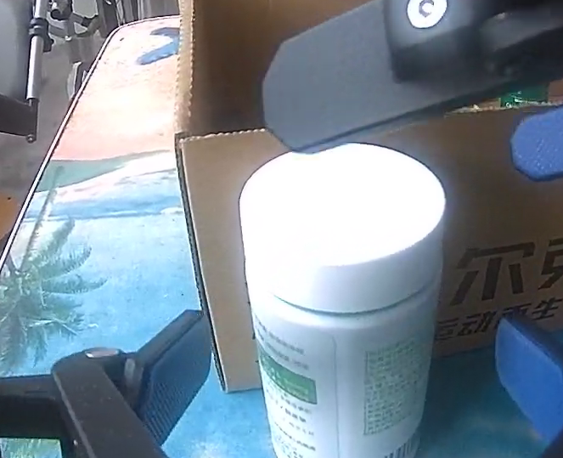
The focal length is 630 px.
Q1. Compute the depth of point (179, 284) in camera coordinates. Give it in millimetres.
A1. 297

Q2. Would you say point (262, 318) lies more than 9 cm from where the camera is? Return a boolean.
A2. true

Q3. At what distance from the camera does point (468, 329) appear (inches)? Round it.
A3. 10

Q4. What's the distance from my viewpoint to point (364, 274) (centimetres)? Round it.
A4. 15

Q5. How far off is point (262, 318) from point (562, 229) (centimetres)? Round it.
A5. 13

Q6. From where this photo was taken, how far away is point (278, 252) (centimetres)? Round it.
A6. 16

